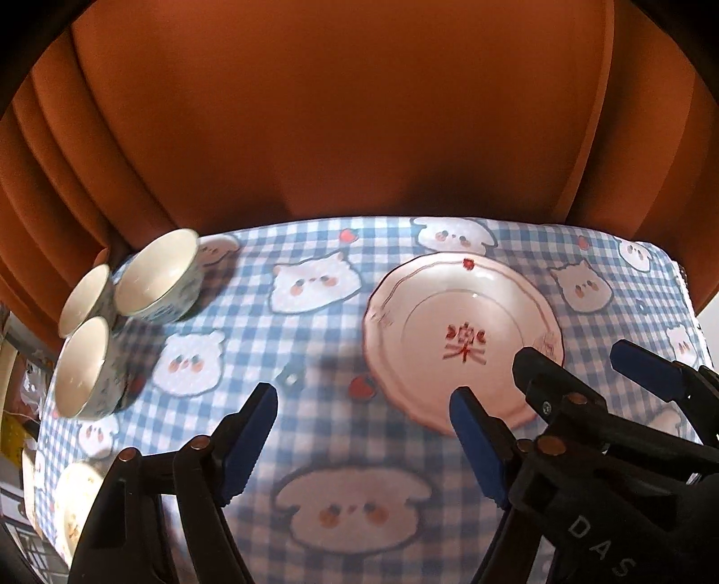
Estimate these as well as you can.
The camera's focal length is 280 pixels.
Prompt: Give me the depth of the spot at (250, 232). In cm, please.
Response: It's 35.5 centimetres away.

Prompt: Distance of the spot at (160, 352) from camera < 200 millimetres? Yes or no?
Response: No.

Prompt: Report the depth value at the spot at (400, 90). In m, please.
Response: The depth is 0.204 metres.

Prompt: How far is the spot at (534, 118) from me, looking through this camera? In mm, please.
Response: Maybe 197 millimetres.

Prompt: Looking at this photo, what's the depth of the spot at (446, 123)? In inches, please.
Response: Somewhere near 9.1 inches.

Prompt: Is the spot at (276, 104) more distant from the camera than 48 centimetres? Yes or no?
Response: No.

